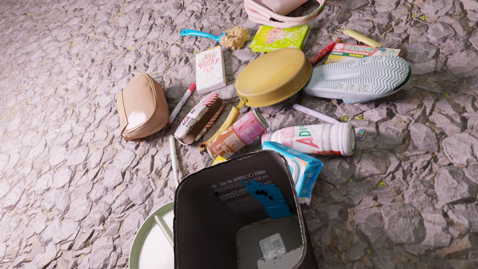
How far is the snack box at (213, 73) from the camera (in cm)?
101.6
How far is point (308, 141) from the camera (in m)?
0.704
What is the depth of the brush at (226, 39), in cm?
108.0
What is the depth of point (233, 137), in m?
0.769
